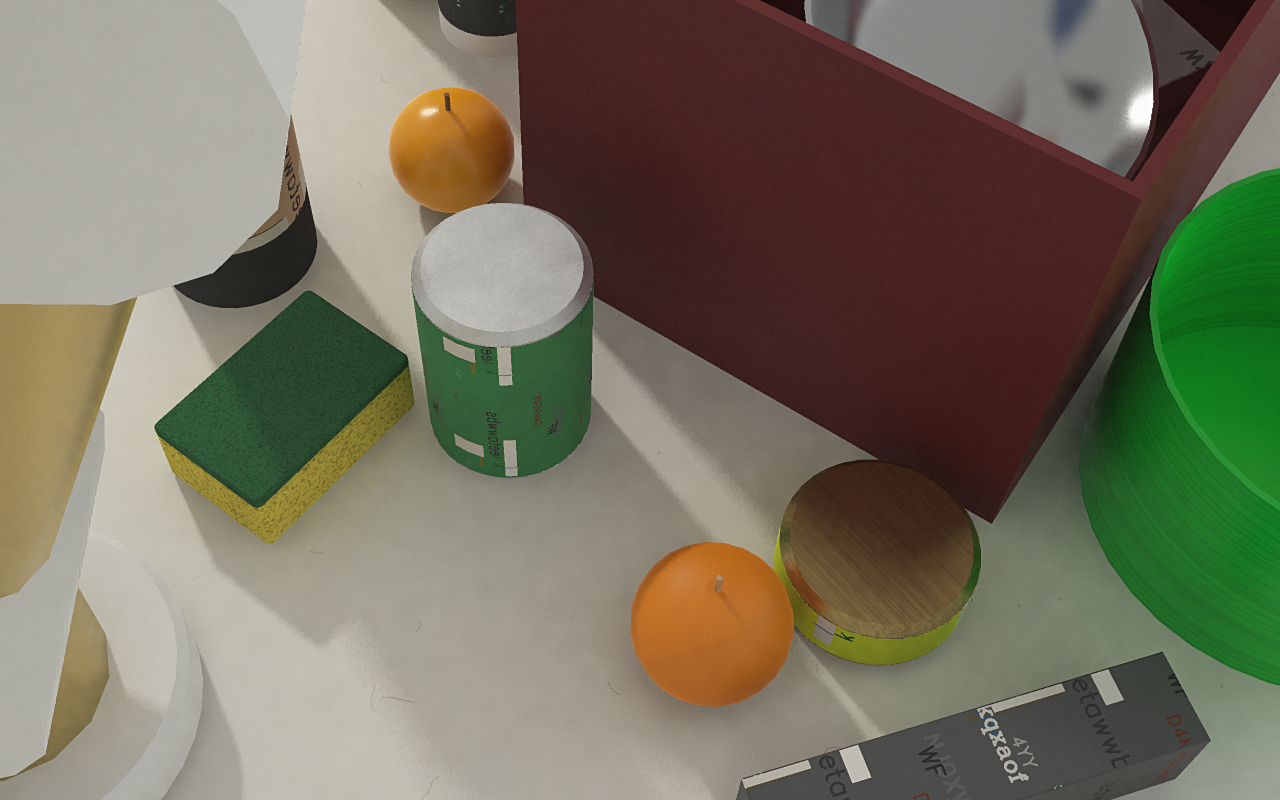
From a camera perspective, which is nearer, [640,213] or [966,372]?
[966,372]

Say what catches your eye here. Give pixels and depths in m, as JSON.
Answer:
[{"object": "can", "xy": [877, 561], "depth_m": 0.643}]

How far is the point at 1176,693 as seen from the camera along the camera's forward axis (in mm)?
605

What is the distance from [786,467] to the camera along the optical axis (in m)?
0.708

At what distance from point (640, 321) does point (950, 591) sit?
20.6cm

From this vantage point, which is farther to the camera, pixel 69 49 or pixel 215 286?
pixel 215 286

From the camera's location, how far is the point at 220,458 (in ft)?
2.148

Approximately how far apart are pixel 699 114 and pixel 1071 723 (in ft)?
0.911

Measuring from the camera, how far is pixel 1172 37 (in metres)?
0.831

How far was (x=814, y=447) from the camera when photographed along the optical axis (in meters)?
0.714

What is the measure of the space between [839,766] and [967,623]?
0.375 ft

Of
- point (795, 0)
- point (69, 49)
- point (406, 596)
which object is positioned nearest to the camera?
point (69, 49)

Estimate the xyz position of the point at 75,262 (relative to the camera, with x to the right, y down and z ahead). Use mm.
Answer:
(-108, -26, 298)

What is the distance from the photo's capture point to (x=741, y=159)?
618 millimetres

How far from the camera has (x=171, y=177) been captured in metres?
0.278

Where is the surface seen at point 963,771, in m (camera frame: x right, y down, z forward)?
(0.122, 0.140, 0.584)

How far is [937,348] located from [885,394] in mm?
49

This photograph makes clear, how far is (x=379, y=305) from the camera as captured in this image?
750 millimetres
